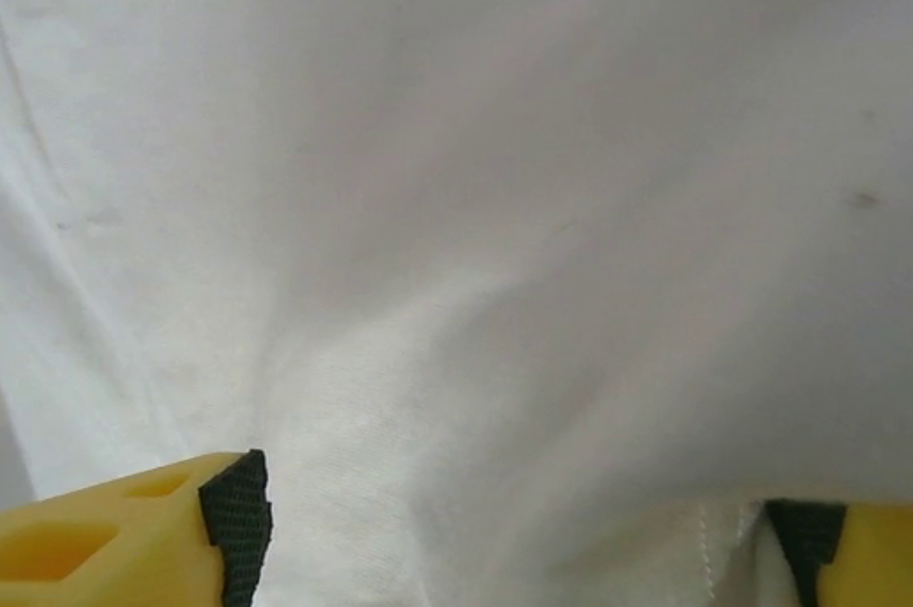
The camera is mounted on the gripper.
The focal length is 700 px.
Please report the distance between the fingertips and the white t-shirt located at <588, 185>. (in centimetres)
4.3 cm

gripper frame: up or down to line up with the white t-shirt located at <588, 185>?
up

